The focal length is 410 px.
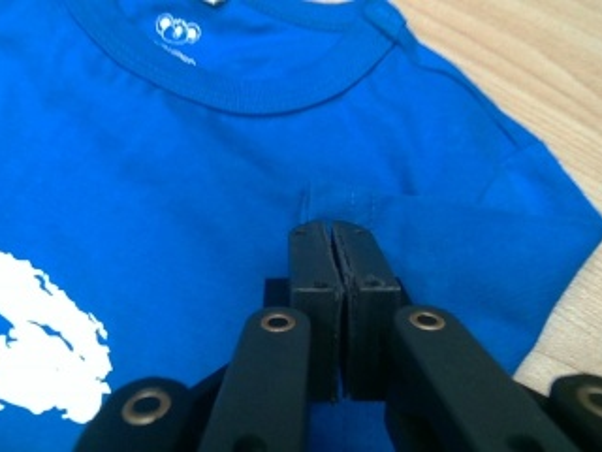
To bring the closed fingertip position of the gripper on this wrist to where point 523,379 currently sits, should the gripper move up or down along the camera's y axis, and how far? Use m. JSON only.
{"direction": "down", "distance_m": 0.029}

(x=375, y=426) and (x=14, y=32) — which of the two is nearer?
(x=375, y=426)

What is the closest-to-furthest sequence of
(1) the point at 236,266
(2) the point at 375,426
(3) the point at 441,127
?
(2) the point at 375,426, (1) the point at 236,266, (3) the point at 441,127

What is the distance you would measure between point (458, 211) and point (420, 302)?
0.93 inches

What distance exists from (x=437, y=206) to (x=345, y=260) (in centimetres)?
3.1

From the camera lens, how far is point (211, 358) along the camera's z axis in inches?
4.09

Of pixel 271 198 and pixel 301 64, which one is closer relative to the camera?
pixel 271 198

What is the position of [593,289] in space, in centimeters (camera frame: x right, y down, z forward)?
(8.7, 1.9, 12.4)

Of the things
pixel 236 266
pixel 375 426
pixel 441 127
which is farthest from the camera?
pixel 441 127

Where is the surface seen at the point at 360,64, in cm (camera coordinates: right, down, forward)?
(2.1, -5.8, 14.7)

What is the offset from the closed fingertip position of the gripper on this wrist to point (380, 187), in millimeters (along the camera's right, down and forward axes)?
(18, -18, 11)

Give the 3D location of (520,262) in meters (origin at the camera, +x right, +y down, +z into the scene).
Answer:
(0.050, 0.008, 0.094)

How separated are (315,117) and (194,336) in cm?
7.9

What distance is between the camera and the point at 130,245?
0.114 m

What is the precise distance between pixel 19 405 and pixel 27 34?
0.121 meters

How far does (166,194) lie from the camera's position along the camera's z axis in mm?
120

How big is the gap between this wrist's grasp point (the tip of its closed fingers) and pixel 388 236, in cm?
2.2

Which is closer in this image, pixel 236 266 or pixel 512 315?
pixel 512 315

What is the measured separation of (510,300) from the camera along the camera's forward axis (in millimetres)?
92

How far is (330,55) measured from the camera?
148 millimetres

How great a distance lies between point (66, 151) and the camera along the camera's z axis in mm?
124

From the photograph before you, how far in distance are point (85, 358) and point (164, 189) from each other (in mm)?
51

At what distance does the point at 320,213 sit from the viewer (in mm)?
103

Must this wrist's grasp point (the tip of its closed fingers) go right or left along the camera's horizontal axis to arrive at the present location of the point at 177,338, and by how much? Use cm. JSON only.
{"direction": "left", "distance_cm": 3.8}

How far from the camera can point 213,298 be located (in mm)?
111

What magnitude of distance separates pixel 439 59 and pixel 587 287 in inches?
3.56

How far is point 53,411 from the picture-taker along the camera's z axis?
0.098 meters
